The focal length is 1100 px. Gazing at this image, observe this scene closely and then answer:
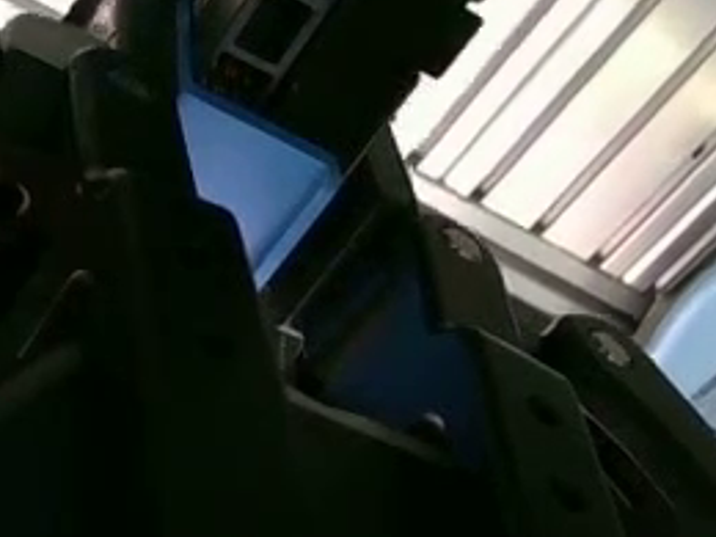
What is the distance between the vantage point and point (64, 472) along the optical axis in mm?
75

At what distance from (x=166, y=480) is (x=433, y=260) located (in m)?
0.058

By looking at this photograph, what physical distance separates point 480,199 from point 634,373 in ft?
1.471

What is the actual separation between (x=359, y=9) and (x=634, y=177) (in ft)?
1.561

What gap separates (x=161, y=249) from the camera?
8.8 cm

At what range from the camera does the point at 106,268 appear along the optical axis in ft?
0.284

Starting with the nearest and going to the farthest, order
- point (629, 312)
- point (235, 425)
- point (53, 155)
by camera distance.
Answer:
1. point (235, 425)
2. point (53, 155)
3. point (629, 312)

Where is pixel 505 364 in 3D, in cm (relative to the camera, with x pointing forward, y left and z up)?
(10.5, -1.3, -0.9)

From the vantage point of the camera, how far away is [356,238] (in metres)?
0.133

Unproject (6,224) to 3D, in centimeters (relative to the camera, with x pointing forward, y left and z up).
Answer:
(10.7, 3.5, 0.4)

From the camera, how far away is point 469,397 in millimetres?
102

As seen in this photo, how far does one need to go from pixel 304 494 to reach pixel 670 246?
1.813ft

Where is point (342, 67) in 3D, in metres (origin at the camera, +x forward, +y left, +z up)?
(0.121, 0.002, 0.022)

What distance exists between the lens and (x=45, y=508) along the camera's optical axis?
71 millimetres

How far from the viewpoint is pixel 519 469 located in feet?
0.302

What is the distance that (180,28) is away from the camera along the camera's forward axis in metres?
0.128

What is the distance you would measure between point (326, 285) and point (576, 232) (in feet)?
1.543

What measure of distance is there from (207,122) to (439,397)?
3.8cm

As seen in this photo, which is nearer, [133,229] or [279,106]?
[133,229]

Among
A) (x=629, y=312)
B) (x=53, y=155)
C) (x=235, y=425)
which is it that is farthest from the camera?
(x=629, y=312)

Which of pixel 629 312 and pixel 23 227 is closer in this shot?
pixel 23 227

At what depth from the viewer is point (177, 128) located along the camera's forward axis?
0.357ft
